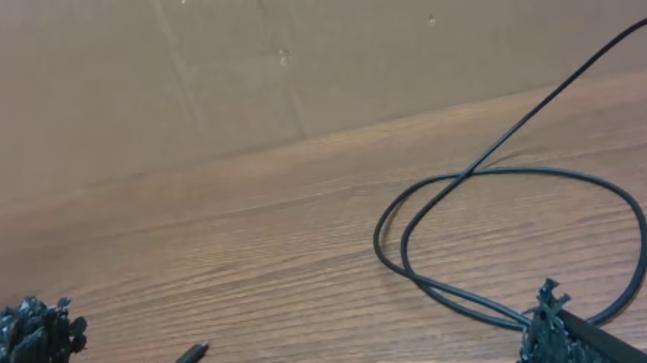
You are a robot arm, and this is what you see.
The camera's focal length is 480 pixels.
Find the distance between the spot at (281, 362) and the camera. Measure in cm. 33.6
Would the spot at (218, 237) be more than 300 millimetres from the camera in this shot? Yes
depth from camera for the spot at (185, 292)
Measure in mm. 437
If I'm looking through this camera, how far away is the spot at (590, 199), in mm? 388
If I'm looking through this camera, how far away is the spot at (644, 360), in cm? 7.3
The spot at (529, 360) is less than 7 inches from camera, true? Yes
